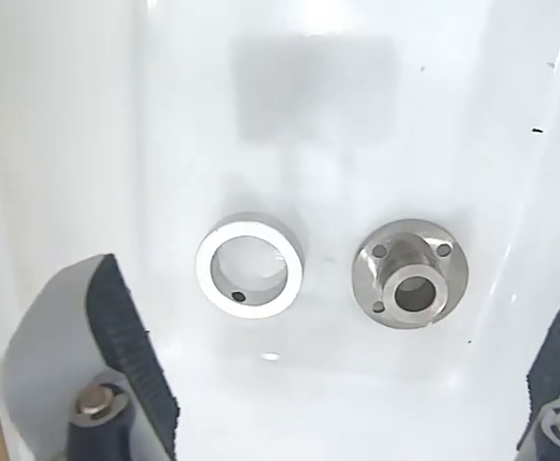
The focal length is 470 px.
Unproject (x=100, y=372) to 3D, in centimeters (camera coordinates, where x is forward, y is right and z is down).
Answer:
(8.8, -3.4, 2.7)

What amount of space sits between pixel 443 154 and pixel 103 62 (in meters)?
0.150

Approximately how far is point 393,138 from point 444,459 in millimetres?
197

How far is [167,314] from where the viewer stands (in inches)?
9.78

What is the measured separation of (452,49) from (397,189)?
0.203 ft

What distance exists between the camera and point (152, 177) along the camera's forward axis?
0.225 meters

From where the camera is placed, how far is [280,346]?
0.813 feet

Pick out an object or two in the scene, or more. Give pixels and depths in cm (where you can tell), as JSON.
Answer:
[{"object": "metal collar ring", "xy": [247, 267]}, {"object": "flanged hub", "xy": [410, 286], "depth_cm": 20.8}]

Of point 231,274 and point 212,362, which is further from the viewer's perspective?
point 212,362

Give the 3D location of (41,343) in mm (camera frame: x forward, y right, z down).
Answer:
(91, -45, 21)

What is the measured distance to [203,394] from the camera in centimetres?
26.3

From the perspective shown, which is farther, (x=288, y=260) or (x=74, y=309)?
(x=288, y=260)

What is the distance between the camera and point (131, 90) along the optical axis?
0.213m

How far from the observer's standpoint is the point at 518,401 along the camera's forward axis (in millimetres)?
245

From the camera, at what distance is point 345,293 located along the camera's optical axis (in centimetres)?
23.4

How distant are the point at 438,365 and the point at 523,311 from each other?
0.177 feet

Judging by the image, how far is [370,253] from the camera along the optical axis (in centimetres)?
21.7

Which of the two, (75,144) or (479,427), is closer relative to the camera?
(75,144)
